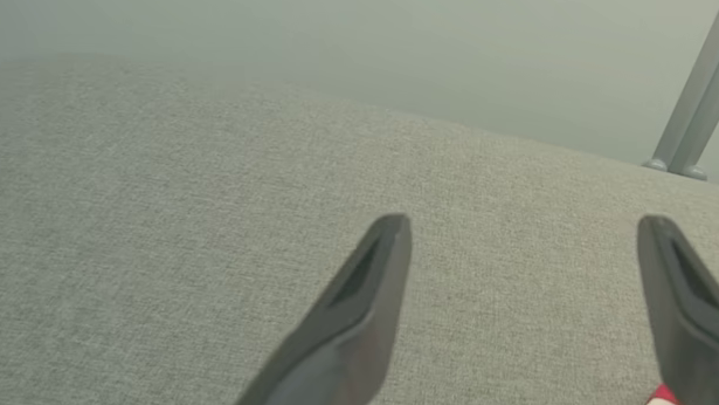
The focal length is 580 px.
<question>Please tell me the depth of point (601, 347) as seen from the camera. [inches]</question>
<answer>10.4 in</answer>
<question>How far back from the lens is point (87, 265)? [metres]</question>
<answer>0.288 m</answer>
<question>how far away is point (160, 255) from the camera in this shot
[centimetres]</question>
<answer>29.5 cm</answer>
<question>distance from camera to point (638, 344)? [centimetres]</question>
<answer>26.6 cm</answer>
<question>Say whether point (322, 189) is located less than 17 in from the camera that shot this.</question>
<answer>Yep</answer>
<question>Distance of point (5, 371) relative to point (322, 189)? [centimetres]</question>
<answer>16.8 cm</answer>
